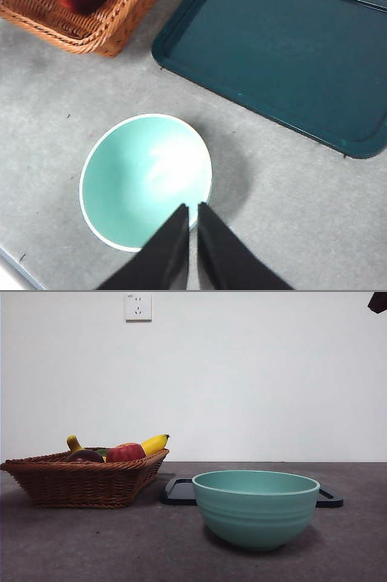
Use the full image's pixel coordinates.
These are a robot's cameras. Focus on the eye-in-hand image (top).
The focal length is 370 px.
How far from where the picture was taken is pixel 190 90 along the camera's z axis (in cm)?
39.9

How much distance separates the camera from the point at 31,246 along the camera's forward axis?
38.3 cm

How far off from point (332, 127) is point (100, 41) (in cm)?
24.5

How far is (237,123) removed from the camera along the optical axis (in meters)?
0.371

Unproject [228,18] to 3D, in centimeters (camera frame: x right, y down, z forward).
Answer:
(4.0, -14.5, 41.5)

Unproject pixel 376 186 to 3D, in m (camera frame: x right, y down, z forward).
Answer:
(0.154, 0.035, 0.317)

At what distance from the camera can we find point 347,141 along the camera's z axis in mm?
329

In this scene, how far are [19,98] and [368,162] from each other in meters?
0.402

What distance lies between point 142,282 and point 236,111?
31.0 cm

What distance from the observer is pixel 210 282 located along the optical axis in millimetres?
92

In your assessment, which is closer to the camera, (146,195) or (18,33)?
(146,195)

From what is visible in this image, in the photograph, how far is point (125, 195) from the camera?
36.7 cm

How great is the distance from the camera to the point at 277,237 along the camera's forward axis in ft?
1.063

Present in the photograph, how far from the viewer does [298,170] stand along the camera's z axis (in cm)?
33.8

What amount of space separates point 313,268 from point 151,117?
0.190 meters

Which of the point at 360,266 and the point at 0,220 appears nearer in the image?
the point at 360,266
